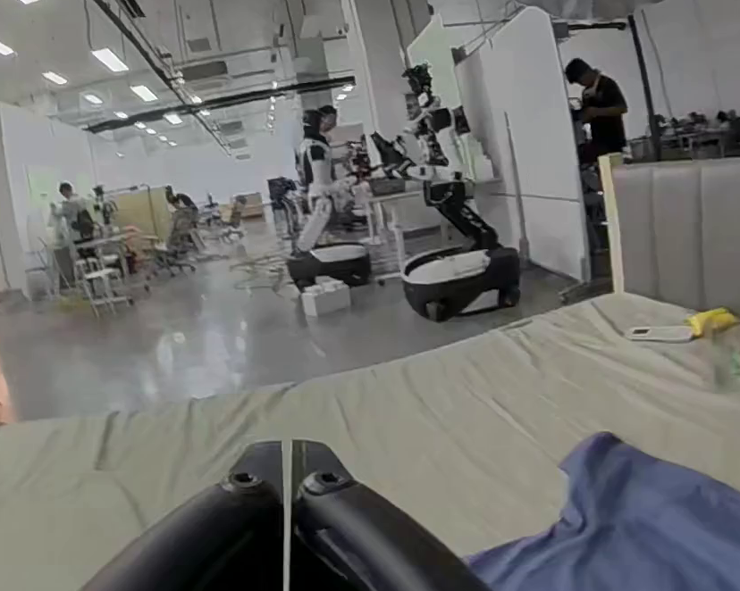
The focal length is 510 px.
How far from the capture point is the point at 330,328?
3309mm

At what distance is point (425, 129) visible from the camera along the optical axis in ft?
9.491

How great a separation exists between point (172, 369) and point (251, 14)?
21.495 ft

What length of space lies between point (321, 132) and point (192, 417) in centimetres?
355.5

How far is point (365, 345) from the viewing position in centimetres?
289.7

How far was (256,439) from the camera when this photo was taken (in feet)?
3.013

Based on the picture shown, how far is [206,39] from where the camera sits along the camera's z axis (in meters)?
7.119

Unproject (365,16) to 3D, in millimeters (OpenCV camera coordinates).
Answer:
(31, -3451, 5700)

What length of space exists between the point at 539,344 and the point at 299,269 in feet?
10.537

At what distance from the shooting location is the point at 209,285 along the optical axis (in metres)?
5.422

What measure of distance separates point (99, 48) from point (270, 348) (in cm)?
627.6

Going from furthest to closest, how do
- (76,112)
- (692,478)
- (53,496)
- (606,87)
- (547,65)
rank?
(76,112), (606,87), (547,65), (53,496), (692,478)

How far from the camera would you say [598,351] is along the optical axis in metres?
1.037

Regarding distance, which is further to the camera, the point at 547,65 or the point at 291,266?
the point at 291,266

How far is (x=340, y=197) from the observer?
4296 millimetres

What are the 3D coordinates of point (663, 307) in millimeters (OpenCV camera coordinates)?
(732, 50, 1153)

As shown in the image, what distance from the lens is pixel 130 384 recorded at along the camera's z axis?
9.098 ft

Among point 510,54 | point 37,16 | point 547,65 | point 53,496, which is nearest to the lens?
point 53,496

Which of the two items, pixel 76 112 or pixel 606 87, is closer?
pixel 606 87

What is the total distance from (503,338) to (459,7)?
649.8 centimetres

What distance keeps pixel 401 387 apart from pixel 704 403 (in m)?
0.593

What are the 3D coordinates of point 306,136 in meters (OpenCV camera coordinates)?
(-0.531, -1.364, 4.181)

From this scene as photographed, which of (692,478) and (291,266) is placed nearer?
(692,478)
